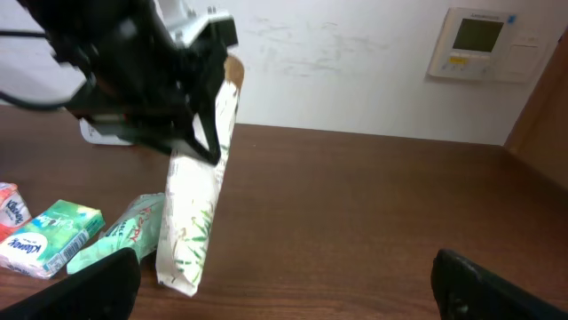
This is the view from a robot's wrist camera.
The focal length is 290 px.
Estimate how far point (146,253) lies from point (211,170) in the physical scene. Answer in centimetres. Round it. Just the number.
11

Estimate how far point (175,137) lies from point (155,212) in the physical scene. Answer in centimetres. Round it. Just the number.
14

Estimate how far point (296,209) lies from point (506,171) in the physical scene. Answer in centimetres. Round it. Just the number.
47

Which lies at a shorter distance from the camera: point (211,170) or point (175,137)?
point (175,137)

